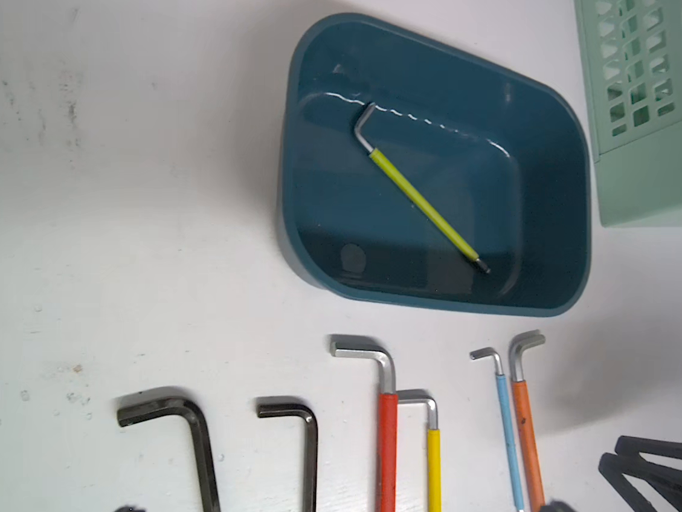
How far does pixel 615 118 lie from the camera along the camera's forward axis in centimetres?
42.3

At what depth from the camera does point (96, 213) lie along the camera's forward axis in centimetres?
24.8

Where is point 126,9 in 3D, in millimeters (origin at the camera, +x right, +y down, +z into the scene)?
(-137, -146, 274)

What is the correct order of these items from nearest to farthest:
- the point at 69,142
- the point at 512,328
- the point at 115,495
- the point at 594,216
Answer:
the point at 115,495 → the point at 69,142 → the point at 512,328 → the point at 594,216

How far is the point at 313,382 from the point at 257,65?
8.45 inches

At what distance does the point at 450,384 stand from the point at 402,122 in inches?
7.99

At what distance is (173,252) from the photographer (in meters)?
0.261

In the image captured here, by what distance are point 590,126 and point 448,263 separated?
0.237 meters

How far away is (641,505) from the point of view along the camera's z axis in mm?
277

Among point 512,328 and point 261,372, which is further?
point 512,328

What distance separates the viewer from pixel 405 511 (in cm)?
29.4

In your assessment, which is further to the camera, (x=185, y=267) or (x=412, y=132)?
(x=412, y=132)

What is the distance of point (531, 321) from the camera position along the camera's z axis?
36.7 centimetres

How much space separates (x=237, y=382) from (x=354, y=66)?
0.702 ft

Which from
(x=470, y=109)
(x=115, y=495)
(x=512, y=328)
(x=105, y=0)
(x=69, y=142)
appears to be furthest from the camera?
(x=512, y=328)

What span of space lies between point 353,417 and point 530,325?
18.9cm

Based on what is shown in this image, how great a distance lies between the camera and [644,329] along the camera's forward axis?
0.427m

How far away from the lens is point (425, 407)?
1.027 feet

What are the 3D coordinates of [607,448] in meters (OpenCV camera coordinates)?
(0.261, 0.177, 0.382)

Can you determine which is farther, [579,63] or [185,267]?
[579,63]

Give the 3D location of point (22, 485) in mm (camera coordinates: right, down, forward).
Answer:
(-173, 117, 212)

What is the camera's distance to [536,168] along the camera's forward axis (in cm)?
36.4

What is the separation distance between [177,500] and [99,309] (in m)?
0.118
